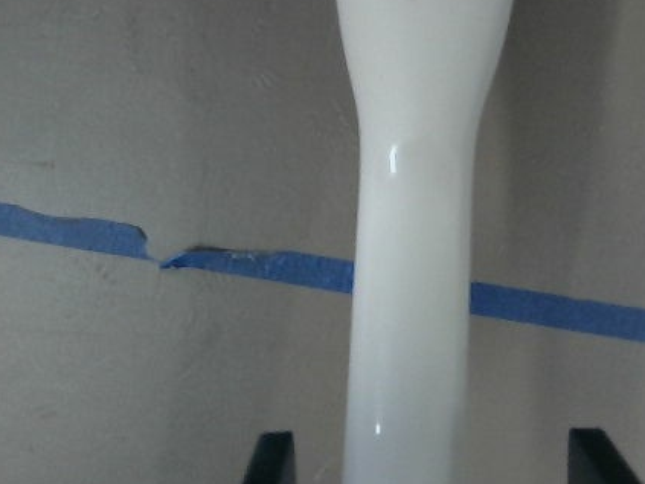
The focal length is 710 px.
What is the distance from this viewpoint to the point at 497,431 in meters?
0.210

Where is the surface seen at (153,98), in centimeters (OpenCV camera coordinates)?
(-4.7, -4.0, 19.9)

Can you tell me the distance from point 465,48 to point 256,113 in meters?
0.077

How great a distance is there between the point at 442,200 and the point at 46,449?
162mm

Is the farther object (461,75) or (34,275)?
(34,275)

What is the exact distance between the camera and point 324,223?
7.93 inches

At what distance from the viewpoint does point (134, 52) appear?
7.73 inches

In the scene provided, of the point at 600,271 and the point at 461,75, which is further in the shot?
the point at 600,271

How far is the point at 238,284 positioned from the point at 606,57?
0.393ft

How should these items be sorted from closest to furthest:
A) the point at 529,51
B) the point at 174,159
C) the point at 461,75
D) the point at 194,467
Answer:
1. the point at 461,75
2. the point at 529,51
3. the point at 174,159
4. the point at 194,467

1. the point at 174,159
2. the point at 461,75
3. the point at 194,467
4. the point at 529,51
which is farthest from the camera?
the point at 194,467

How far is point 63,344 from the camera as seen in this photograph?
221 millimetres

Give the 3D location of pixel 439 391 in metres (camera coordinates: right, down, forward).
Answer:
(0.022, 0.028, 0.135)

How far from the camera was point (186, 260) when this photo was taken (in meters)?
0.209

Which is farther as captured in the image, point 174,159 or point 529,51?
point 174,159

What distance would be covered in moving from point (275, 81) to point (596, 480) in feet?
0.413

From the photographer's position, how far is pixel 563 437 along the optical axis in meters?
0.208

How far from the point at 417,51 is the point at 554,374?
0.373 feet

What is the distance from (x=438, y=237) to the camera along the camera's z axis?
0.444 ft

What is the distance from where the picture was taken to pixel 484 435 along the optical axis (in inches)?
8.32

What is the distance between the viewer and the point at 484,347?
204 mm

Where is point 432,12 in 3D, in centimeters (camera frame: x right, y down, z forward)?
(2.1, -4.4, 13.3)

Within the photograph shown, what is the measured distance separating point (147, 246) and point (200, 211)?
1.9 cm
